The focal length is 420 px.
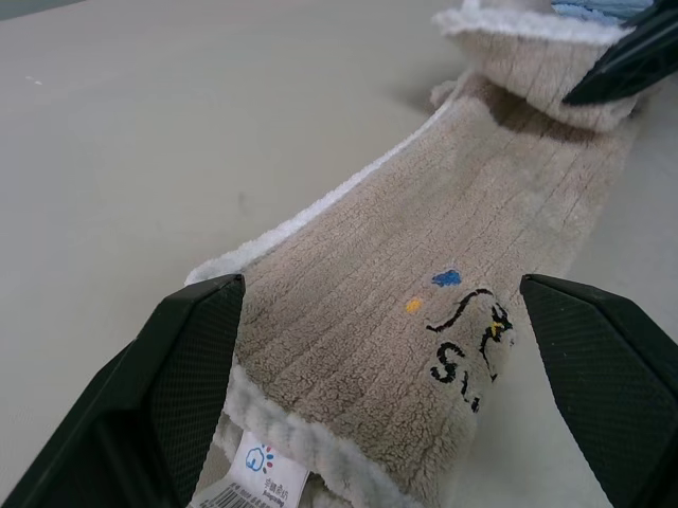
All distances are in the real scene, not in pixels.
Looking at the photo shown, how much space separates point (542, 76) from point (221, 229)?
0.556ft

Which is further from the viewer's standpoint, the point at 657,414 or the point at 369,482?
the point at 369,482

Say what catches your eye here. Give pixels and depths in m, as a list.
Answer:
- small white tag (261, 473): 0.104 m

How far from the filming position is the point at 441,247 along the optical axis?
159 millimetres

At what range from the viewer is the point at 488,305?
0.463 ft

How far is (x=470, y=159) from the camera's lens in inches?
7.69

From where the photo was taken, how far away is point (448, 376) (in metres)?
0.119

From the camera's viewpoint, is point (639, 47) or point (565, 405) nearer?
point (565, 405)

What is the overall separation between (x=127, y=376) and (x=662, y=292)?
0.197 meters

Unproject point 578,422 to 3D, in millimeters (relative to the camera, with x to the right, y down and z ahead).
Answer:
(46, 32, 79)

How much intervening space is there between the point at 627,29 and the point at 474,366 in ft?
0.597

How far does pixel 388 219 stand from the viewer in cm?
16.4

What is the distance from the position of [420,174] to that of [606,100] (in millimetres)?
100

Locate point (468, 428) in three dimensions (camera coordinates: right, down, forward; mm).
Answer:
(35, 46, 111)

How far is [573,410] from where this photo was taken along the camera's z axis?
81 mm

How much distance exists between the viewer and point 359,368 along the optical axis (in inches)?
4.67

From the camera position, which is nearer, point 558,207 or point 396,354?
point 396,354

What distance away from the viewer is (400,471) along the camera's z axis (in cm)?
10.2
